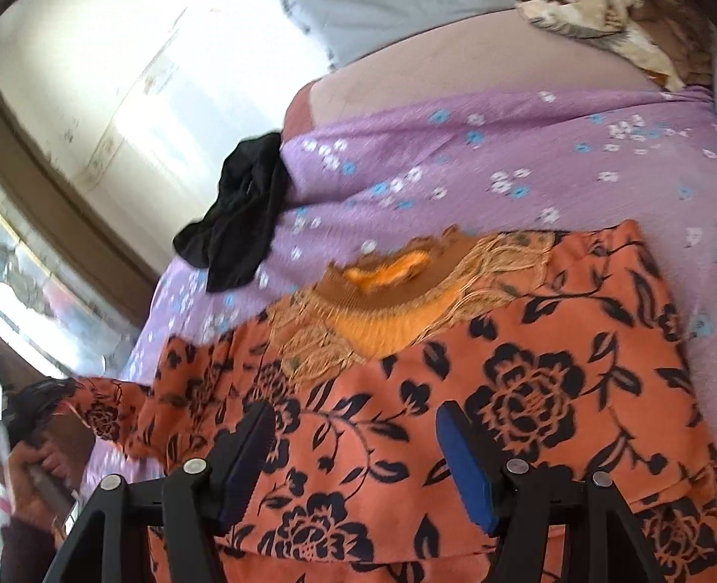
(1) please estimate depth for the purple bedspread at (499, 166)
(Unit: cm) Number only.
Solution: 33.8
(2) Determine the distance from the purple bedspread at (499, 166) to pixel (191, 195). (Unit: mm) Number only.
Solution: 936
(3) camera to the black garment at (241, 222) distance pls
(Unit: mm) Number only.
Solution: 513
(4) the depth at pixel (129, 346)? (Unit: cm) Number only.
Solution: 88.5
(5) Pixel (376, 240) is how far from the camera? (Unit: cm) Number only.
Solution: 35.5
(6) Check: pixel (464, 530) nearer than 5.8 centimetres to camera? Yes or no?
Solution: no
